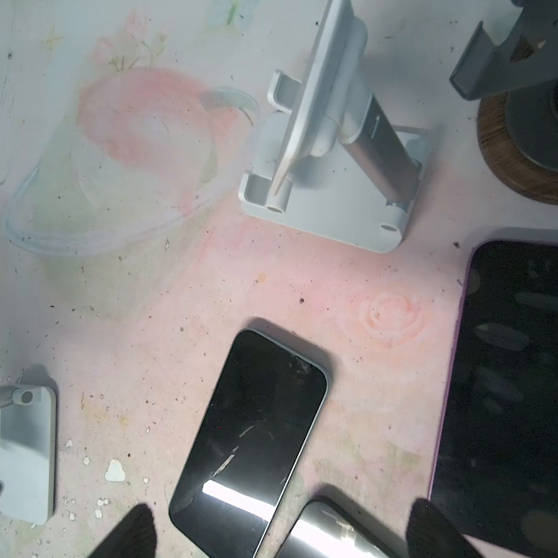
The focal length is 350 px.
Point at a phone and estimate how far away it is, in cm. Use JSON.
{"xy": [272, 387], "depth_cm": 22.5}
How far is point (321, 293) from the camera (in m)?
0.23
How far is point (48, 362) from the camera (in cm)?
31.2
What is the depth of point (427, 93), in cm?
20.6
